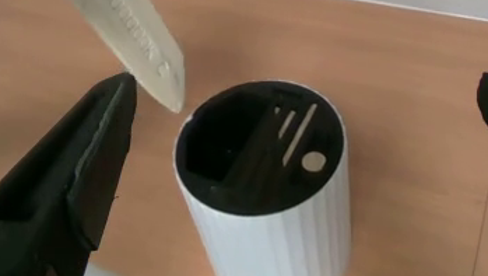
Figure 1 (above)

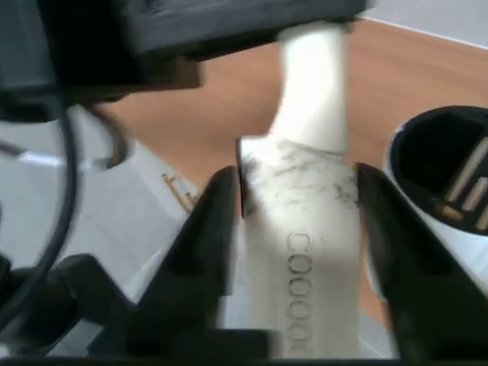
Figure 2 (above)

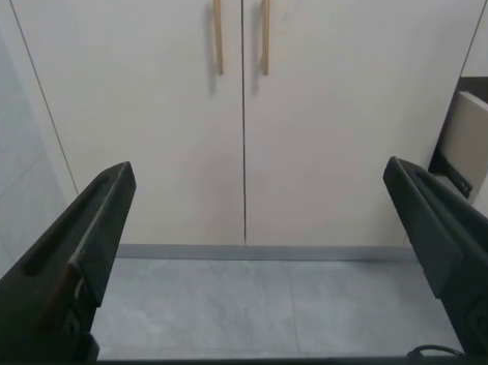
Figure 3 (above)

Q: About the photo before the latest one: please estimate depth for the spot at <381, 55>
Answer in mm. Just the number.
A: 724
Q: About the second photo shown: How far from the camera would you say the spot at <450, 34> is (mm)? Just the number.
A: 647
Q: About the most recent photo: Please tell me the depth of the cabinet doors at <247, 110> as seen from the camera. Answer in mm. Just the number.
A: 685
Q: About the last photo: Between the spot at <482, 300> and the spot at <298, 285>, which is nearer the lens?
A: spot at <482, 300>
